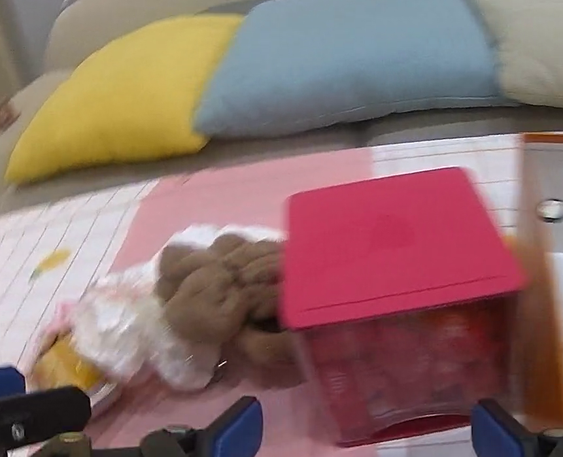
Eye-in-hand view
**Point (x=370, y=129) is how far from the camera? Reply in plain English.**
Measured from the camera, point (x=370, y=129) is 26.2 inches away.

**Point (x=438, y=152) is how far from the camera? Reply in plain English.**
Measured from the camera, point (x=438, y=152) is 21.1 inches away.

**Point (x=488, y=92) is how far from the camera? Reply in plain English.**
Measured from the camera, point (x=488, y=92) is 22.9 inches away.

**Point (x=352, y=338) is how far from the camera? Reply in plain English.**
Measured from the camera, point (x=352, y=338) is 9.4 inches away.

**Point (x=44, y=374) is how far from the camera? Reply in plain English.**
Measured from the camera, point (x=44, y=374) is 14.4 inches away.

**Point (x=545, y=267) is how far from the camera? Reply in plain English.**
Measured from the camera, point (x=545, y=267) is 8.2 inches away.

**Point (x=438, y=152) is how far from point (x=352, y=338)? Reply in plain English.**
Point (x=438, y=152) lies at a distance from point (x=352, y=338) of about 14.1 inches.

